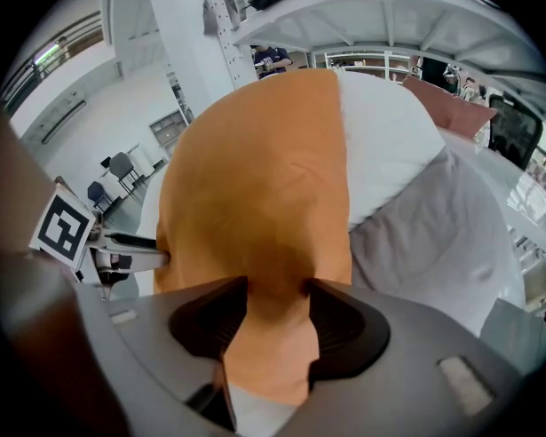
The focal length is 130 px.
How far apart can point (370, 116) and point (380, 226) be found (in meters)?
0.166

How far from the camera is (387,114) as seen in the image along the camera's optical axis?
13.0 centimetres

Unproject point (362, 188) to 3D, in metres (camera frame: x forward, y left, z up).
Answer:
(0.167, -0.129, 0.042)

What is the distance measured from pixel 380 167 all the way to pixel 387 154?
22 millimetres

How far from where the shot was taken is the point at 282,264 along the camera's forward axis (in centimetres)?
9.3

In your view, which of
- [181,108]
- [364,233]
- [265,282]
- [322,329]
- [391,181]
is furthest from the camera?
[181,108]

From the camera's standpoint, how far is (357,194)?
0.570 feet

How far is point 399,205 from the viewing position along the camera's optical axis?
0.141m

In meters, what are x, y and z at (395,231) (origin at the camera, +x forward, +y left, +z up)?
(0.138, -0.161, -0.019)

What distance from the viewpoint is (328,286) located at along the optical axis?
0.236 feet

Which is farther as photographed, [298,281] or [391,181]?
[391,181]

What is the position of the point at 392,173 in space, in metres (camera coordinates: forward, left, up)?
(0.140, -0.165, 0.061)

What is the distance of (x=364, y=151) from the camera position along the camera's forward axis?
0.153 metres

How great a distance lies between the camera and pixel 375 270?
148 millimetres

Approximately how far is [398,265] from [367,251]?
48 millimetres

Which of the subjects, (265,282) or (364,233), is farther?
(364,233)

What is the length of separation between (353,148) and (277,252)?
179mm

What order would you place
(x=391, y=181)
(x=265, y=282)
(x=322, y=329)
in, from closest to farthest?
1. (x=322, y=329)
2. (x=265, y=282)
3. (x=391, y=181)

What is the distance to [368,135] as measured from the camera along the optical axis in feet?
0.480

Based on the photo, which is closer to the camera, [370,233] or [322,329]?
[322,329]

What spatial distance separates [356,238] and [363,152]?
5.11 inches

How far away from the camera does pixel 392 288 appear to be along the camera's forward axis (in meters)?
0.123

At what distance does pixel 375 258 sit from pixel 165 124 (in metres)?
4.172
